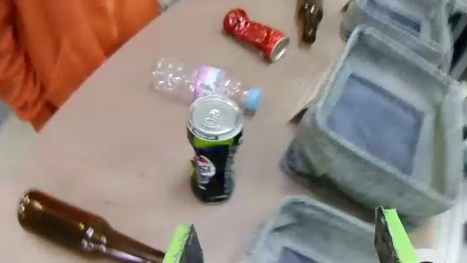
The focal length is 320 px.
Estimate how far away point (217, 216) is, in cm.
39.0
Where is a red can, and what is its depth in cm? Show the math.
Location: (254, 36)
Edge pixels: (226, 13), (284, 53)
Span in pixels = √((284 - 226)² + (53 - 13)²) = 70 px
Physical span ≈ 13.0 cm
Distance from the camera = focal length · physical span / span in pixels = 320 · 13.0 / 70 = 59.4 cm
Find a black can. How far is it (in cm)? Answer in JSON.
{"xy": [214, 148], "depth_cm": 31.6}
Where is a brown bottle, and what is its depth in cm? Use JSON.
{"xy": [78, 228], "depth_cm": 29.8}
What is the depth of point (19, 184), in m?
0.344
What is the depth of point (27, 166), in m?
0.362
